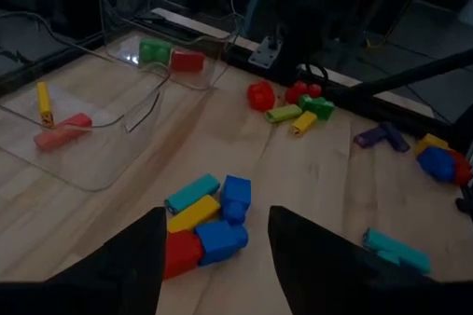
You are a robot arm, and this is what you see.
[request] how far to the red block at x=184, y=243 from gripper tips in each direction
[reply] Left by 2.0cm, down by 11.7cm, forward by 16.3cm
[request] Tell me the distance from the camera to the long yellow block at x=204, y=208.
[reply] 35.9cm
